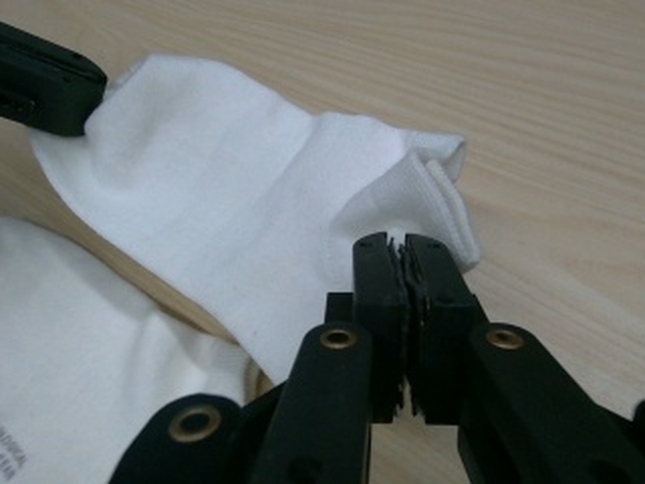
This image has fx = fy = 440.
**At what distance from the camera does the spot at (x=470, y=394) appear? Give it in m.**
about 0.069 m

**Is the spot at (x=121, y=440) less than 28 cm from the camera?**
yes

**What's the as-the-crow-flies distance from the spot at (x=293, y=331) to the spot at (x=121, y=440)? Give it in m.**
about 0.076 m

